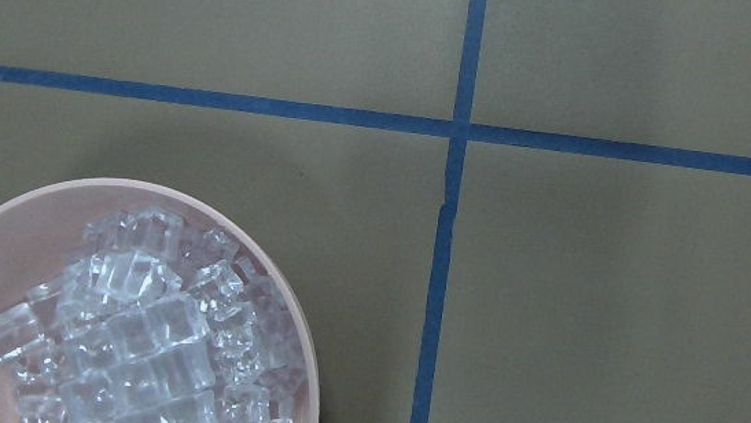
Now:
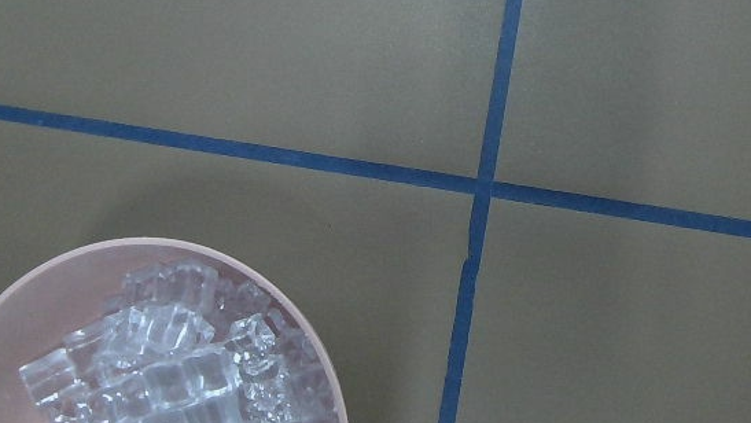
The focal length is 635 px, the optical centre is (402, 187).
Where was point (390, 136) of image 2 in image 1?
[362, 80]
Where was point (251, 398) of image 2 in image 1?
[220, 347]
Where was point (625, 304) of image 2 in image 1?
[607, 245]
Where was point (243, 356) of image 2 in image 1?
[210, 304]
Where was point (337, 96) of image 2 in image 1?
[305, 41]
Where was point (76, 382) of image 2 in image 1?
[40, 337]
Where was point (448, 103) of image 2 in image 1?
[421, 44]
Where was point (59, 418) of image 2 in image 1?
[24, 374]
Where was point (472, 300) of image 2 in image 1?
[450, 246]
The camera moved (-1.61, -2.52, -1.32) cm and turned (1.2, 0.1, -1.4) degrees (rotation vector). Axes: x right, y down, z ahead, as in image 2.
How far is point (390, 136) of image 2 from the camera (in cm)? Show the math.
Same point in image 1: (362, 80)
Lens distortion: small
Corrected for the turn = (362, 80) rotated by (-1.2, -0.1, 1.4) degrees = (363, 93)
Shift in y = 93 - 136 = -43 px
Pixels from centre = 93 - 187 = -94 px
Depth = (focal length · move down - pixels from centre · move ahead) / shift = (635 · (-2.52) - (-94) · (-1.32)) / (-43) = (-1600.2 - 124.08) / (-43) = -1724.28 / (-43) = 40.1 cm
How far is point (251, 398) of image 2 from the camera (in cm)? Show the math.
Same point in image 1: (220, 347)
Lens distortion: small
Corrected for the turn = (220, 347) rotated by (-1.2, -0.1, 1.4) degrees = (214, 357)
Shift in y = 357 - 398 = -41 px
Pixels from centre = 357 - 187 = 170 px
Depth = (focal length · move down - pixels from centre · move ahead) / shift = (635 · (-2.52) - 170 · (-1.32)) / (-41) = (-1600.2 - (-224.4)) / (-41) = -1375.8 / (-41) = 33.6 cm
